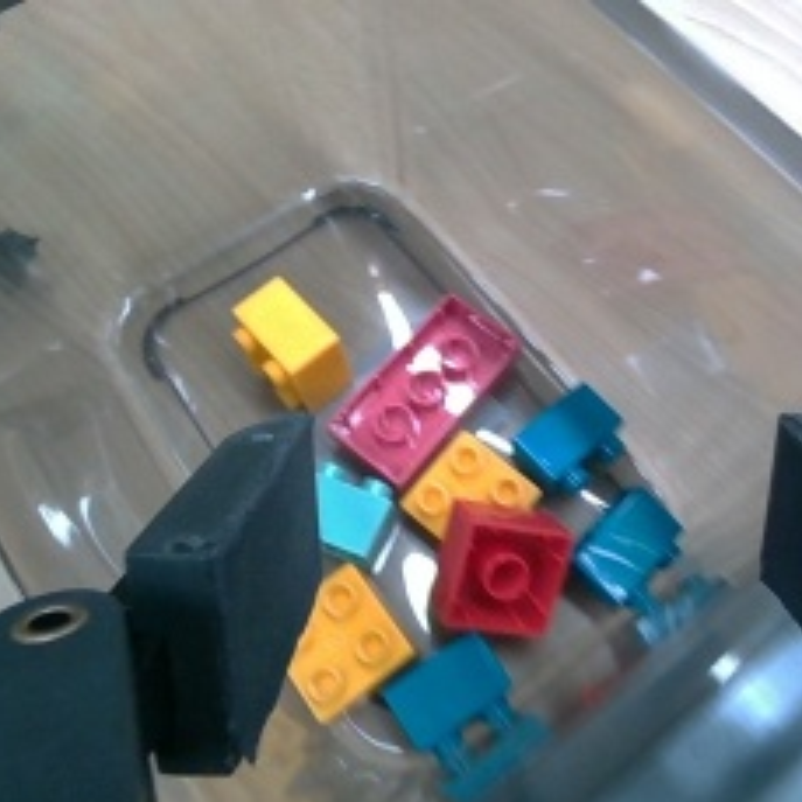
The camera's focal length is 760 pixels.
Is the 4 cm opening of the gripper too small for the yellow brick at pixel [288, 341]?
No.

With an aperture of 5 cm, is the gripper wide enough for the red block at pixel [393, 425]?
Yes.

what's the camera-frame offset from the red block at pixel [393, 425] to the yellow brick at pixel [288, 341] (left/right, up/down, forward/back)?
Left by 3.1 cm, then up by 2.6 cm, then back by 1.1 cm.

